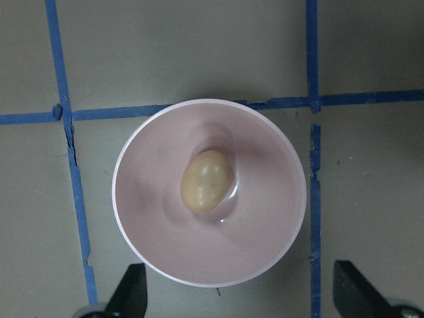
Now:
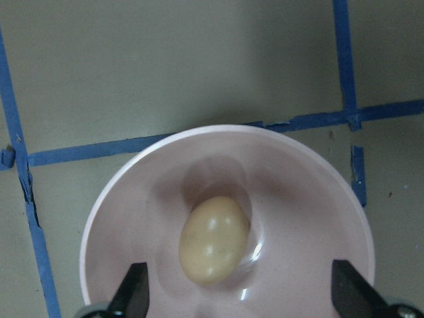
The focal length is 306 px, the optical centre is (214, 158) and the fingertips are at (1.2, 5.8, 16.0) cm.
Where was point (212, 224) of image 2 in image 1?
[205, 170]
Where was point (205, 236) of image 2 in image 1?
[199, 178]
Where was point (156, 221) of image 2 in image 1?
[164, 167]
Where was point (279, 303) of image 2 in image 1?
[246, 230]
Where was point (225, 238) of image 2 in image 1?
[214, 181]
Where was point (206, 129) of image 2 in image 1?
[201, 101]
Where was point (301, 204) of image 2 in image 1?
[268, 164]
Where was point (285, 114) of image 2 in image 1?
[263, 96]
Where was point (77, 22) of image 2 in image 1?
[114, 15]
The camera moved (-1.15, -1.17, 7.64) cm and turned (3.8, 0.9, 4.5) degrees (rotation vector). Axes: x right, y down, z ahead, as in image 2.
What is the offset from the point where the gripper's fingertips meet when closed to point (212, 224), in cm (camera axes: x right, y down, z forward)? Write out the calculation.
Match in image 1: (205, 170)
Lens distortion: small
With the camera's turn undone = (205, 170) rotated by (-3.8, -0.9, -4.5) degrees = (202, 191)
Disparity in y = 191 - 224 = -33 px
Pixels from centre = 191 - 158 = 33 px
Depth = (focal length * move down - pixels from centre * move ahead) / disparity = (306 * (-1.17) - 33 * 7.64) / (-33) = (-358.02 - 252.12) / (-33) = -610.14 / (-33) = 18.5 cm
Right of the camera = (x - centre x) * depth / focal length = (212 - 214) * 18.5 / 306 = -0.1 cm
Down from the camera = (y - centre y) * depth / focal length = (224 - 158) * 18.5 / 306 = 4.0 cm
Offset = (right, down, depth) - fingertips = (-0.1, 4.0, 18.5) - (1.2, 5.8, 16.0) = (-1.3, -1.8, 2.5) cm
Would the fingertips close on that exact spot? no
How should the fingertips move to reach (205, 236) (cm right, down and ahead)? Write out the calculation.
Match in image 1: (199, 178)
Lens distortion: small
With the camera's turn undone = (199, 178) rotated by (-3.8, -0.9, -4.5) degrees = (196, 200)
Disparity in y = 200 - 236 = -36 px
Pixels from centre = 200 - 158 = 42 px
Depth = (focal length * move down - pixels from centre * move ahead) / disparity = (306 * (-1.17) - 42 * 7.64) / (-36) = (-358.02 - 320.88) / (-36) = -678.9 / (-36) = 18.9 cm
Right of the camera = (x - centre x) * depth / focal length = (205 - 214) * 18.9 / 306 = -0.6 cm
Down from the camera = (y - centre y) * depth / focal length = (236 - 158) * 18.9 / 306 = 4.8 cm
Offset = (right, down, depth) - fingertips = (-0.6, 4.8, 18.9) - (1.2, 5.8, 16.0) = (-1.8, -1.0, 2.9) cm
Would the fingertips close on that exact spot? no
